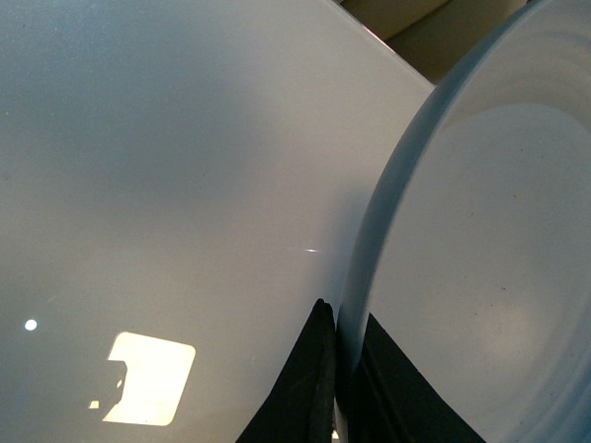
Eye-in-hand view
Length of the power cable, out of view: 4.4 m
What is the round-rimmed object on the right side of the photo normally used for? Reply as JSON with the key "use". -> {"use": "holding or serving food"}
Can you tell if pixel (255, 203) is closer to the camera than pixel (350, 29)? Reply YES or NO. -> YES.
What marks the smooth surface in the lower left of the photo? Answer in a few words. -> Bright patches of reflected light
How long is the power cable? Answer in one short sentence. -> The power cable is 4.4 m long.
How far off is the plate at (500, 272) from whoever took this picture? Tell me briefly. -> That's 13.9 cm.
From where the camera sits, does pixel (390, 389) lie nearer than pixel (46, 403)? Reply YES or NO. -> YES.
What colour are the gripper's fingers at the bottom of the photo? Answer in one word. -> Black
